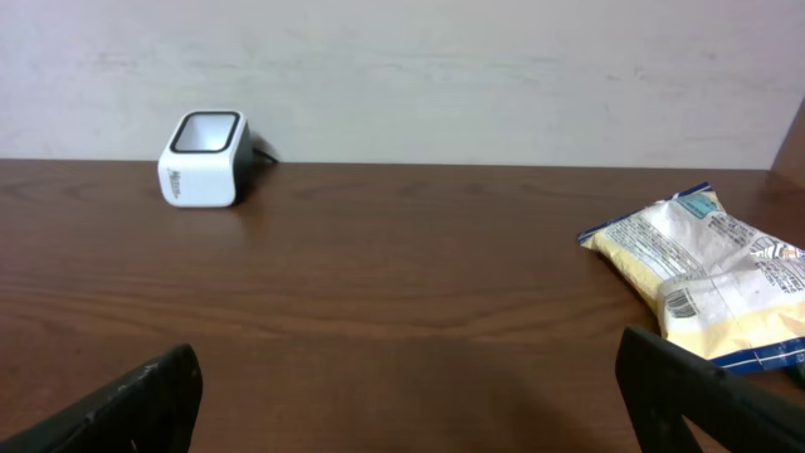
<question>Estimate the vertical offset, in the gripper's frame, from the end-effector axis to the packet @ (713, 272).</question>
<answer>For the arm to point straight at the packet @ (713, 272), its up/down shift in the gripper's own frame is 0.092 m down.</answer>
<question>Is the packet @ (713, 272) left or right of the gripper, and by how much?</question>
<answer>Should be 0.243 m right.</answer>
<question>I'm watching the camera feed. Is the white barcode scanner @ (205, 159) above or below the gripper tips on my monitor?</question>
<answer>The white barcode scanner @ (205, 159) appears above the gripper tips in the photo.</answer>
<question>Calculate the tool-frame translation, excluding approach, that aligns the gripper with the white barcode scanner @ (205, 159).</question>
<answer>It's 0.222 m left and 0.053 m down in the gripper's frame.</answer>
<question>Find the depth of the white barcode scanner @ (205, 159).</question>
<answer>Somewhere near 0.461 m.</answer>
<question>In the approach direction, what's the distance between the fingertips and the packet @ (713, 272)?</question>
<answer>Roughly 0.200 m ahead of the tips.</answer>
